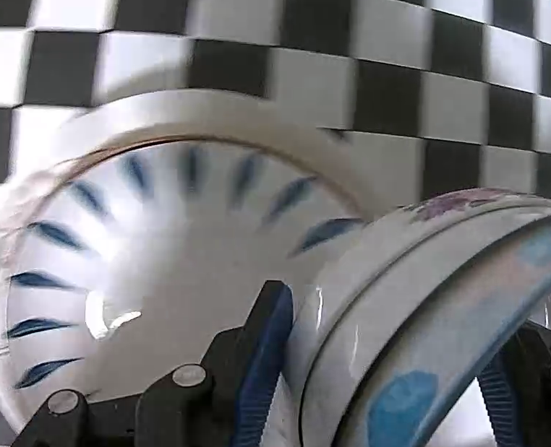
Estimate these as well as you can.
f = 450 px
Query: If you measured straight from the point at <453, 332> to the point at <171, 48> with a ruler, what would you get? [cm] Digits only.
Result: 18.5
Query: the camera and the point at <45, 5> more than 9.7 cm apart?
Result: Yes
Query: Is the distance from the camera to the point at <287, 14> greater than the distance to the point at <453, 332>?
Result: Yes
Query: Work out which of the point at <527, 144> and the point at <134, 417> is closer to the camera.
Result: point at <134, 417>
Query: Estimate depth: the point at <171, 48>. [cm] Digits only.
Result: 20.0
